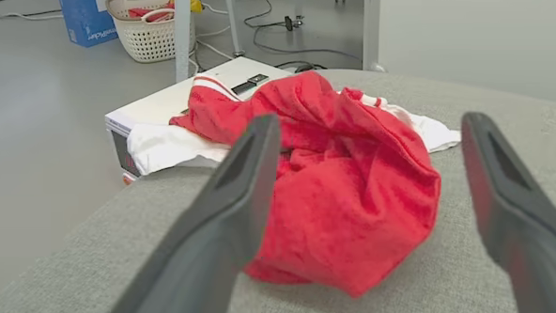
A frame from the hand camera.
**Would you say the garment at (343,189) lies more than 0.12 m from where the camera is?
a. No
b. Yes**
b. Yes

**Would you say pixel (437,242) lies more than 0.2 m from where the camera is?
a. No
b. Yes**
b. Yes

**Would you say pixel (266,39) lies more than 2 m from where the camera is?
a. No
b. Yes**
a. No

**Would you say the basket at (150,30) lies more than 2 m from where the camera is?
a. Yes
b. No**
b. No

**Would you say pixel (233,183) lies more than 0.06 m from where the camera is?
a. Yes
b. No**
a. Yes

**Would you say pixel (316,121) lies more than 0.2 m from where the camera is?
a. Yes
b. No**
a. Yes

